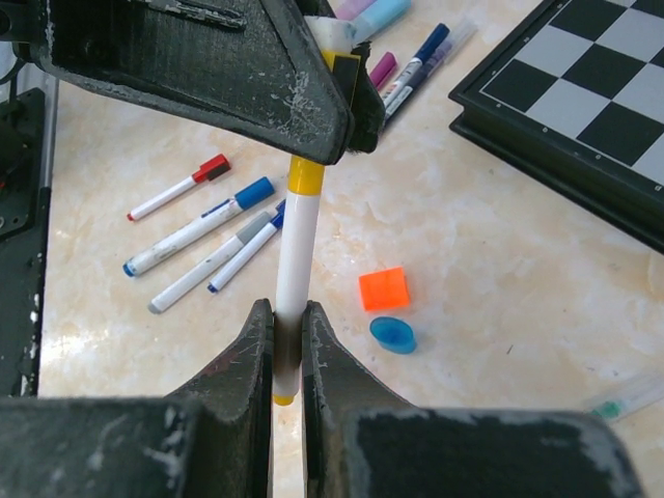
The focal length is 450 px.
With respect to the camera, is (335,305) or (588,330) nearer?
(588,330)

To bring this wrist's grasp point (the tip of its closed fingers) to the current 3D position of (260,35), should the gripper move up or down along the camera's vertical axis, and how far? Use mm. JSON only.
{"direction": "up", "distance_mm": 69}

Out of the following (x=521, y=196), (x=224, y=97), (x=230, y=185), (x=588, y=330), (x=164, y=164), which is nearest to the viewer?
(x=224, y=97)

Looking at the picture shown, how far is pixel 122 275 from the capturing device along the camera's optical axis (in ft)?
1.248

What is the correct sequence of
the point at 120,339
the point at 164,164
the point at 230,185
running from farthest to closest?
the point at 164,164
the point at 230,185
the point at 120,339

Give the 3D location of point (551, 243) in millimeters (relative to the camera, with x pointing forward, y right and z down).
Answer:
(304, 144, -4)

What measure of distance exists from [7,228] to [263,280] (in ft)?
0.938

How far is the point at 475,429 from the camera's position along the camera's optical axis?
3.4 centimetres

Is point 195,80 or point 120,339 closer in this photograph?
point 195,80

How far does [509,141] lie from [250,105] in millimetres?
264

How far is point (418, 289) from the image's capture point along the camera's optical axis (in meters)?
0.313

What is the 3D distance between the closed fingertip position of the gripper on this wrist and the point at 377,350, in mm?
168

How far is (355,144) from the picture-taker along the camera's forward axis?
11.3 cm

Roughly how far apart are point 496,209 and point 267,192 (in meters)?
0.176

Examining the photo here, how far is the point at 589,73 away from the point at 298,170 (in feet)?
0.918

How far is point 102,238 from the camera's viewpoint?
403 millimetres

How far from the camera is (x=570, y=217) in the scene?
308 mm

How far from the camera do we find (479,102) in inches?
12.43

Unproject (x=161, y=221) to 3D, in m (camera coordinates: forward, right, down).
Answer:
(0.394, -0.154, -0.025)

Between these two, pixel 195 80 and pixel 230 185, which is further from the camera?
pixel 230 185

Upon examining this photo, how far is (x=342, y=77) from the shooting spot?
10.3 centimetres

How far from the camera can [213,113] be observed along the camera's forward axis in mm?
108

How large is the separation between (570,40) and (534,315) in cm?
19.2

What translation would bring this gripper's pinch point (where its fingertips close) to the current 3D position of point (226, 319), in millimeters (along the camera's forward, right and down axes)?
(191, -67, 32)

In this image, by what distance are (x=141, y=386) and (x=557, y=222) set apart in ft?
1.058

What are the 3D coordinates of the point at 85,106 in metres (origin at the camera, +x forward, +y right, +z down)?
(0.487, -0.278, -0.161)

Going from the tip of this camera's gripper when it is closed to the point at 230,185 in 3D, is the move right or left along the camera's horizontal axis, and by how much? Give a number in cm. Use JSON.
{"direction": "left", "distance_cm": 7.6}
